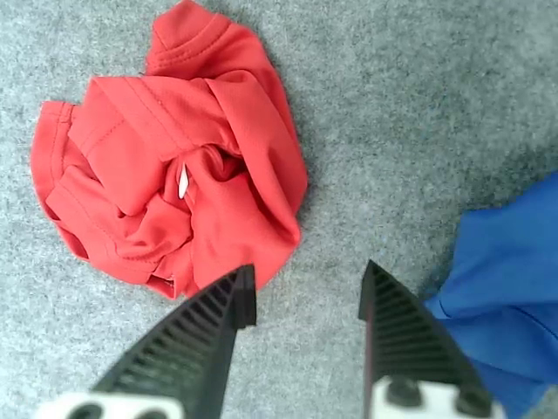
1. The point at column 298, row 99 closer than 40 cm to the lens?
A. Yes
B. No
A
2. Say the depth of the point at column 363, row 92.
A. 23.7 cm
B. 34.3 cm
A
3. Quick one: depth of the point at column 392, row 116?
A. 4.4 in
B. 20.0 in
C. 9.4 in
C
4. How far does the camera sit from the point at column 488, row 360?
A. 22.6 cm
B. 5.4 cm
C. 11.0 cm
A
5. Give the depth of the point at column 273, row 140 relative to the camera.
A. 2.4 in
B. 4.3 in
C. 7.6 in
C
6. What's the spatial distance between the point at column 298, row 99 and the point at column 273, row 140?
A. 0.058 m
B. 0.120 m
A
